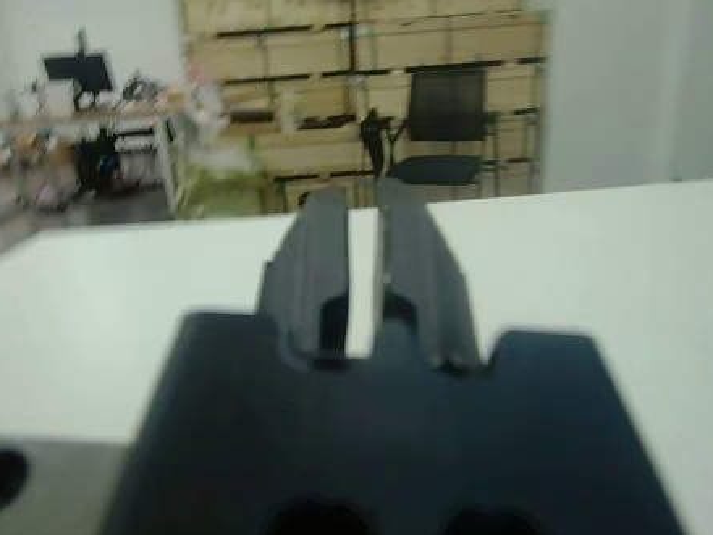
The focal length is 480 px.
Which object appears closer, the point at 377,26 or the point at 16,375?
the point at 16,375

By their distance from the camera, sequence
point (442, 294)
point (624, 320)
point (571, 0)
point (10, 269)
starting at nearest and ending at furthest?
point (442, 294) → point (624, 320) → point (10, 269) → point (571, 0)

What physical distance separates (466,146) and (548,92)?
1.727 ft

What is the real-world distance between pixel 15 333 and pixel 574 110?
2779 millimetres

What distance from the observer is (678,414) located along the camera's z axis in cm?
27.3

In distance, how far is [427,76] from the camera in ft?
8.386

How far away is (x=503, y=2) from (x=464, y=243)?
8.585 feet

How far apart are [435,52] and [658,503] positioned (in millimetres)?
2977

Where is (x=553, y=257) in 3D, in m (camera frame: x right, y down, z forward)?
(0.202, -0.010, 0.488)

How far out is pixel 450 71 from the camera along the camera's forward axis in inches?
99.40

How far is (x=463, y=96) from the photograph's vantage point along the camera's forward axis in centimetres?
249.8

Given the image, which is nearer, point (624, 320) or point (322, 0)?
point (624, 320)

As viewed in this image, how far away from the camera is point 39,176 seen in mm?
4233

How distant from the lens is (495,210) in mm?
639

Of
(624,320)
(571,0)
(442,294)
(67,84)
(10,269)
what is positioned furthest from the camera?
(67,84)

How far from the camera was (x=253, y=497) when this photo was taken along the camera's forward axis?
0.046m

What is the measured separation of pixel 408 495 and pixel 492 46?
295.2 cm

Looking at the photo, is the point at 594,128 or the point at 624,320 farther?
the point at 594,128

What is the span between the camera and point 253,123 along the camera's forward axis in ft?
9.729

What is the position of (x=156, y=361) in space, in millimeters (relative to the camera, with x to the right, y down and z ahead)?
(-154, 72, 374)

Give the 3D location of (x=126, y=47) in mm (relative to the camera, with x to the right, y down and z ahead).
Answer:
(-2156, -2065, 4352)

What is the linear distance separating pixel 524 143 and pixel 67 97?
311.8cm

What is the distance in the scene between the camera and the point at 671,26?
2.298 meters
